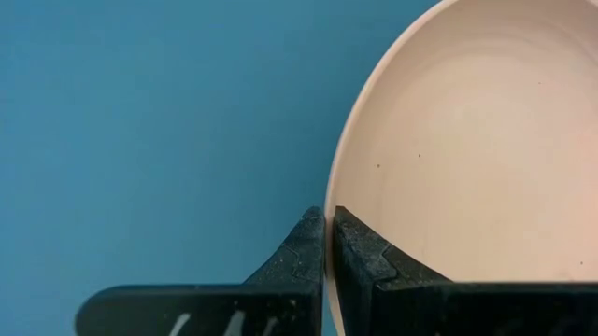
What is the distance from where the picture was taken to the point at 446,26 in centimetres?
11.9

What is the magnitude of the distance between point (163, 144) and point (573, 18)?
0.715 ft

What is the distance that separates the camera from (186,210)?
0.19 m

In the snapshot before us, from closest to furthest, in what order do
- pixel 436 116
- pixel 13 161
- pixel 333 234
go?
1. pixel 333 234
2. pixel 436 116
3. pixel 13 161

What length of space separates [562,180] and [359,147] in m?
0.11

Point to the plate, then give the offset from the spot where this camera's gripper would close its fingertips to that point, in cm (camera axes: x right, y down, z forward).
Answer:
(411, 205), offset (3.8, -0.4, 2.3)

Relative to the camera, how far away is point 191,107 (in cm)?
19.2

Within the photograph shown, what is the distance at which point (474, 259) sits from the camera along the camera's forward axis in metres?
0.14

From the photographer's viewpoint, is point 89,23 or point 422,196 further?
point 89,23

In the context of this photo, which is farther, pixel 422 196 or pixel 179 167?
pixel 179 167

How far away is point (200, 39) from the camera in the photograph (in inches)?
7.68

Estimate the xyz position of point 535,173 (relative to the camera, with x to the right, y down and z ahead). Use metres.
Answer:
(0.111, 0.001, 0.142)

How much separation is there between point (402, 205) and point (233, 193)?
0.11m

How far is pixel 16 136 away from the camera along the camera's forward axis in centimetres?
17.9

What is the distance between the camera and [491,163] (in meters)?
0.14

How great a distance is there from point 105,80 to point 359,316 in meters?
0.20

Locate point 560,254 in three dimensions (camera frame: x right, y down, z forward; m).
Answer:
(0.127, 0.041, 0.147)

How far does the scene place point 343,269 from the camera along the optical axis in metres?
0.08
